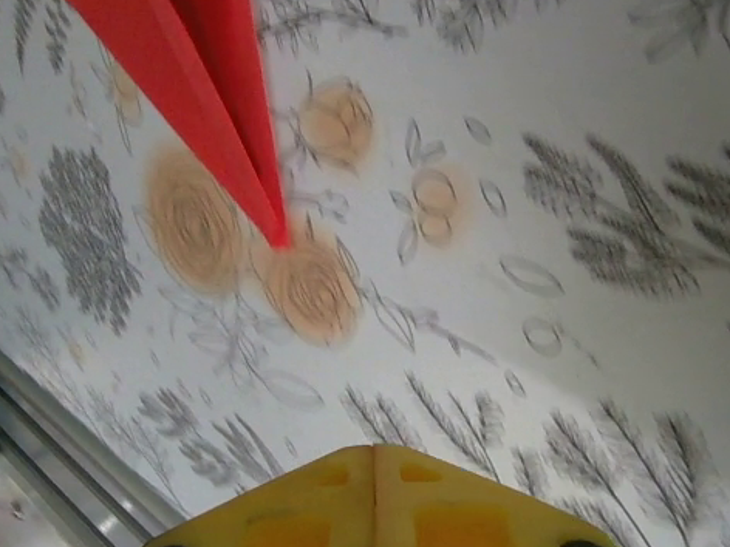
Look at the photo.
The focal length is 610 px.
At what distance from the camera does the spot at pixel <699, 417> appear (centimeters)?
10 centimeters
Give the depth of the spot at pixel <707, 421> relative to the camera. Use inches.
4 inches
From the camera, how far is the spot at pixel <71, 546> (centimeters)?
29 centimeters
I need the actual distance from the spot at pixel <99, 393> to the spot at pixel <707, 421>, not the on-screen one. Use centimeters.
20 centimeters
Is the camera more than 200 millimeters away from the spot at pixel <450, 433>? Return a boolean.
false
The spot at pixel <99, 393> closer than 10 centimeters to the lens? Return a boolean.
false
